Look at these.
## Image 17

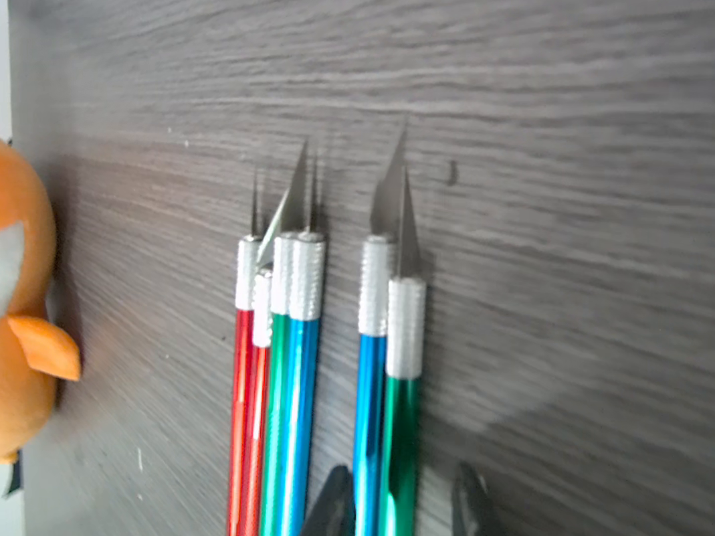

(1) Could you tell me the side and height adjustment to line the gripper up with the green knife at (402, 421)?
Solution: Left by 0.003 meters, then up by 0.009 meters
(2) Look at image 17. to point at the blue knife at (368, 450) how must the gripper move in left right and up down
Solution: Left by 0.010 meters, then up by 0.002 meters
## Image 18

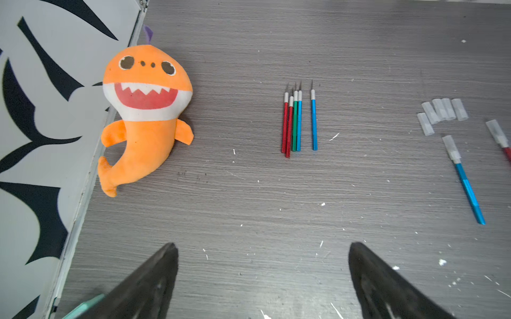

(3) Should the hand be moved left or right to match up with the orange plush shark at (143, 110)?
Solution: Left
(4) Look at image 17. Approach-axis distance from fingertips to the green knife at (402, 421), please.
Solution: About 0.008 meters
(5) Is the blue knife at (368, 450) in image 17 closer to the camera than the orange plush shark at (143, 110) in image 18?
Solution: Yes
